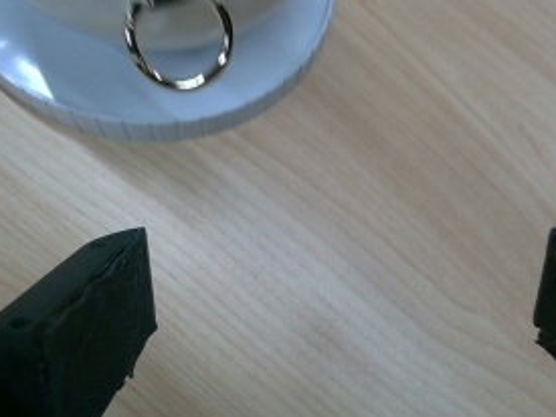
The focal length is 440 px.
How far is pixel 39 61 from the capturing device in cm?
17.8

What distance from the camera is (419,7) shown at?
0.752ft

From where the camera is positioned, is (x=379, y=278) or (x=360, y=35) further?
(x=360, y=35)

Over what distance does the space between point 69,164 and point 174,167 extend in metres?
0.041

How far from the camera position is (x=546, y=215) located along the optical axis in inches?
7.97

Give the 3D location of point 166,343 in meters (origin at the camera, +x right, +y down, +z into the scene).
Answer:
(-0.041, 0.050, 0.166)

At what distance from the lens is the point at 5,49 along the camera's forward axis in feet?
0.583

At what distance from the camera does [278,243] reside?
18.2 centimetres

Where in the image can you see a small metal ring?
(178, 39)

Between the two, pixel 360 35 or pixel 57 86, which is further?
pixel 360 35

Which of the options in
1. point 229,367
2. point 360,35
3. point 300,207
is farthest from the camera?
point 360,35

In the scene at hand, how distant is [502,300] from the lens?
7.37 inches

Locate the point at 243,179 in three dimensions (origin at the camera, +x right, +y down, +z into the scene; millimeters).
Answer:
(-14, -12, 189)

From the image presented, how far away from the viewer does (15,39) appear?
0.588 feet

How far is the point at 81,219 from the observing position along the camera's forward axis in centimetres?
17.6

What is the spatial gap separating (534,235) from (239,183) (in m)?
0.139

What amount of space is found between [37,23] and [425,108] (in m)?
0.172

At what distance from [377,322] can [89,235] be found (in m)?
0.119
